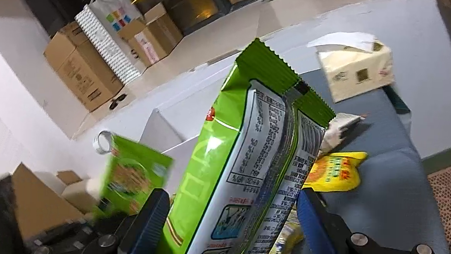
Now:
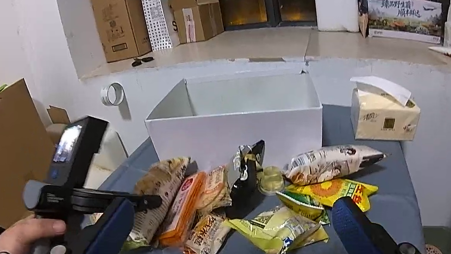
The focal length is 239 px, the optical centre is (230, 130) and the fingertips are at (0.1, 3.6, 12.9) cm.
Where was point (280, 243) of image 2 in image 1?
[274, 249]
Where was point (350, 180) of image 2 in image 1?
[337, 153]
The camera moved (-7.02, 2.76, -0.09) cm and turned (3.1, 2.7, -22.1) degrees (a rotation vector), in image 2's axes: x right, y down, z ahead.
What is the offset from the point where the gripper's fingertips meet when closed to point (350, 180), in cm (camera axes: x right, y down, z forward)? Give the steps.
In image 1: (337, 153)
Lens distortion: too large to triangulate
Depth by eye ~ 31.6 cm
Right of the camera ~ 17.8 cm
Down from the camera ~ 7.4 cm
Offset = (right, down, depth) - fingertips = (17.8, 7.4, 31.6) - (0.1, 3.6, 12.9) = (17.7, 3.8, 18.7) cm
Between the fingers? no
